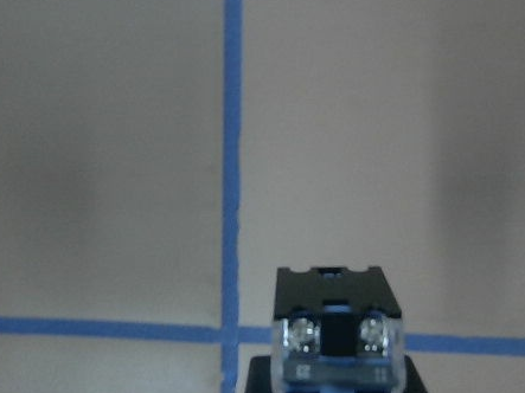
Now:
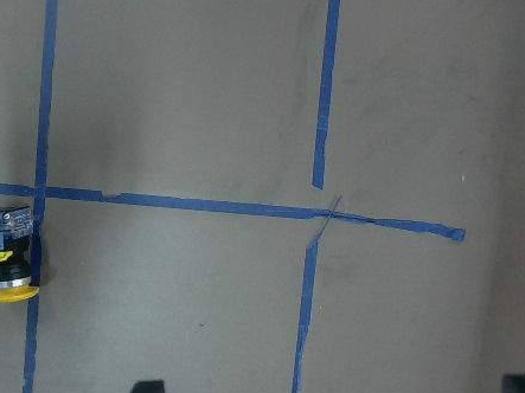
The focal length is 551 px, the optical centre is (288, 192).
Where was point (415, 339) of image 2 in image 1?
out of view
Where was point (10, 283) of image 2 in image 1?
out of view
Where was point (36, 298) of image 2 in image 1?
out of view
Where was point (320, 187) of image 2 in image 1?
out of view
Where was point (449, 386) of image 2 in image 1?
out of view
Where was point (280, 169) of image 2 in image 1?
out of view
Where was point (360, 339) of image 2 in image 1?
out of view
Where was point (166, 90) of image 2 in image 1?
[423, 159]
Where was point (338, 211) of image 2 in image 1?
out of view
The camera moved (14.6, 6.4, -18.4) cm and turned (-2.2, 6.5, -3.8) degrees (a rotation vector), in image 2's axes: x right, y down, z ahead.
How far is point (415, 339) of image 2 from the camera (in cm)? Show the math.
Match in image 1: out of view, so can't triangulate
Estimated depth ≈ 49.6 cm
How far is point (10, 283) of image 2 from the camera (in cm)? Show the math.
Match in image 1: out of view, so can't triangulate
Estimated depth ≈ 45.7 cm
